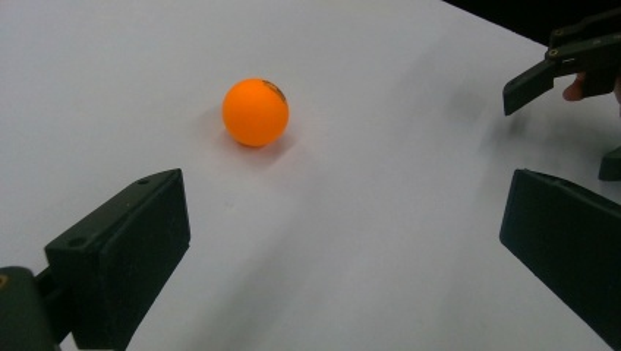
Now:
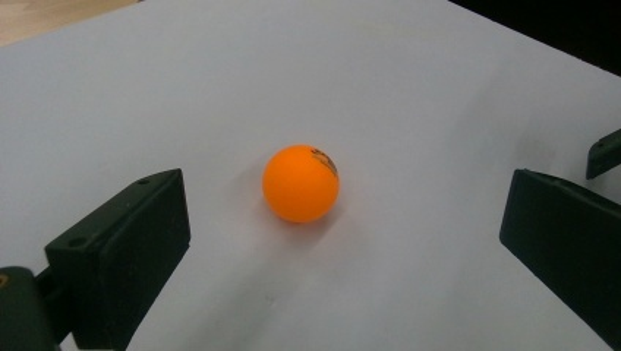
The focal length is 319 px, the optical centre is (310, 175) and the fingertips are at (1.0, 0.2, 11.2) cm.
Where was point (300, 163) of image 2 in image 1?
[253, 91]
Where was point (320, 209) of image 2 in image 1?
[273, 133]
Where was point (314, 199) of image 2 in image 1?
[266, 121]
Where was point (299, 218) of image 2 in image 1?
[255, 142]
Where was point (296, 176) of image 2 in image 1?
[249, 101]
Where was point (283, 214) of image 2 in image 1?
[240, 138]
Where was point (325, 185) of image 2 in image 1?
[275, 108]
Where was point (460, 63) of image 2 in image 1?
[405, 32]
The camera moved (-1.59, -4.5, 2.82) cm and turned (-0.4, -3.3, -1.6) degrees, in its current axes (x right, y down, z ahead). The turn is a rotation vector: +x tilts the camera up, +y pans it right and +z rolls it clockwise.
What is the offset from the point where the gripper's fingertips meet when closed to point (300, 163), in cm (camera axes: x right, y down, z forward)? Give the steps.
In image 1: (253, 91)
Lens distortion: small
Corrected for the turn = (253, 91) rotated by (0.4, 3.3, 1.6) degrees = (274, 88)
Disparity in y = 88 - 163 = -75 px
Pixels from centre = 88 - 175 = -87 px
Depth = (focal length * move down - pixels from centre * move ahead) / disparity = (319 * (-4.5) - (-87) * 2.82) / (-75) = (-1435.5 - (-245.34)) / (-75) = -1190.16 / (-75) = 15.9 cm
Right of the camera = (x - centre x) * depth / focal length = (300 - 310) * 15.9 / 319 = -0.5 cm
Down from the camera = (y - centre y) * depth / focal length = (163 - 175) * 15.9 / 319 = -0.6 cm
From the fingertips = (right, down, depth) - fingertips = (-0.5, -0.6, 15.9) - (1.0, 0.2, 11.2) = (-1.5, -0.8, 4.7) cm
If I closed now, would that point be between the fingertips? no
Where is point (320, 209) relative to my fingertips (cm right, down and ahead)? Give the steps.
In image 1: (273, 133)
Lens distortion: small
Corrected for the turn = (273, 133) rotated by (0.4, 3.3, 1.6) degrees = (293, 130)
Disparity in y = 130 - 209 = -79 px
Pixels from centre = 130 - 175 = -45 px
Depth = (focal length * move down - pixels from centre * move ahead) / disparity = (319 * (-4.5) - (-45) * 2.82) / (-79) = (-1435.5 - (-126.9)) / (-79) = -1308.6 / (-79) = 16.6 cm
Right of the camera = (x - centre x) * depth / focal length = (320 - 310) * 16.6 / 319 = 0.5 cm
Down from the camera = (y - centre y) * depth / focal length = (209 - 175) * 16.6 / 319 = 1.8 cm
From the fingertips = (right, down, depth) - fingertips = (0.5, 1.8, 16.6) - (1.0, 0.2, 11.2) = (-0.5, 1.6, 5.4) cm
If I closed now, would that point be between the fingertips? no
